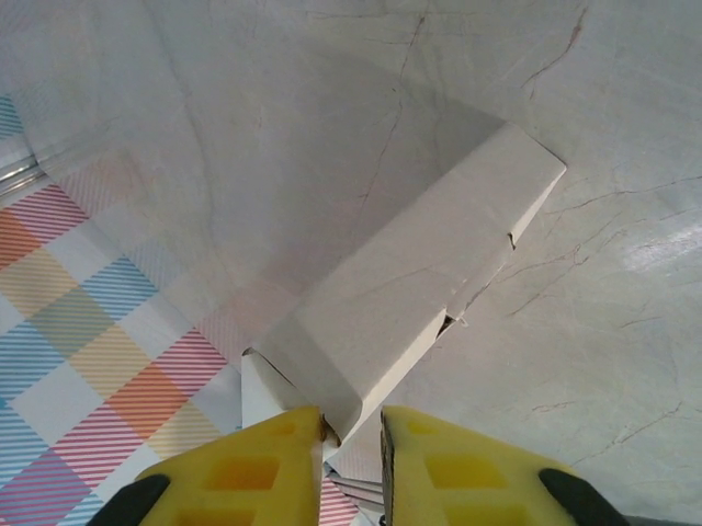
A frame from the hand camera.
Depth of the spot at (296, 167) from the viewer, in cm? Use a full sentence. The estimated depth of the spot at (296, 167) from the camera is 26.1 centimetres.
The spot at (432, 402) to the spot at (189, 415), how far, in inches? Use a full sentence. The actual distance between the spot at (432, 402) and the spot at (189, 415) is close to 19.8 inches.
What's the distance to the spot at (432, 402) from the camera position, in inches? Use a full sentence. From where the picture was taken, the spot at (432, 402) is about 13.3 inches away.
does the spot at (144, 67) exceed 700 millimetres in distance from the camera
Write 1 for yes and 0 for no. 0
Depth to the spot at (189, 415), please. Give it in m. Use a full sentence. The spot at (189, 415) lies at roughly 0.697 metres from the camera.
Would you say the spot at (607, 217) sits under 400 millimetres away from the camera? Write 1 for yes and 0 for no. 1
